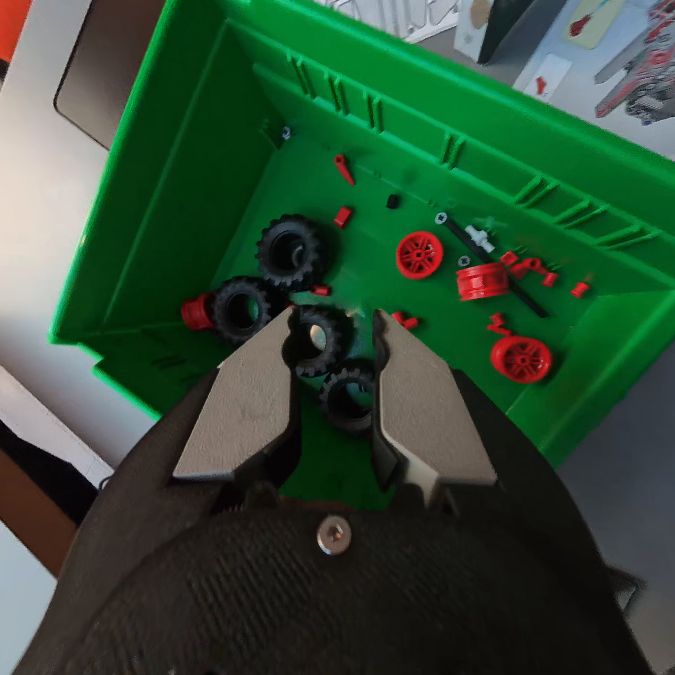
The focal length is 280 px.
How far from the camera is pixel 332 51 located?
0.131 meters

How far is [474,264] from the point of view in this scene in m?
0.206

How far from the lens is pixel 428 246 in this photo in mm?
199

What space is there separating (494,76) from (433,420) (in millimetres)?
248

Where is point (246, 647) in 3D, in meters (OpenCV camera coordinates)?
(-0.012, 0.042, 0.039)

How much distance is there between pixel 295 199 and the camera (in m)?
0.229

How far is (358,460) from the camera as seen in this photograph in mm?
209

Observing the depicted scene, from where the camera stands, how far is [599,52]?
6.91 inches

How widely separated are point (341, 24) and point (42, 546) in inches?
15.79

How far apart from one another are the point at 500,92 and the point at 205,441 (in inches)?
6.15

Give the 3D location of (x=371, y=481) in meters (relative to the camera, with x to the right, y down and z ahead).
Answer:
(0.024, 0.100, 0.197)

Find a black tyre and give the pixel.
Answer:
(317, 339)

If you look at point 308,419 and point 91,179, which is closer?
point 308,419

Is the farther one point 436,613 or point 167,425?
point 167,425

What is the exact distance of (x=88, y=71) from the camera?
259 millimetres

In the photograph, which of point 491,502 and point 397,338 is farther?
point 397,338

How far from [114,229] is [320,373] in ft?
0.505

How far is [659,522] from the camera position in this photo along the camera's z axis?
201 mm

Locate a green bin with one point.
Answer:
[190,153]
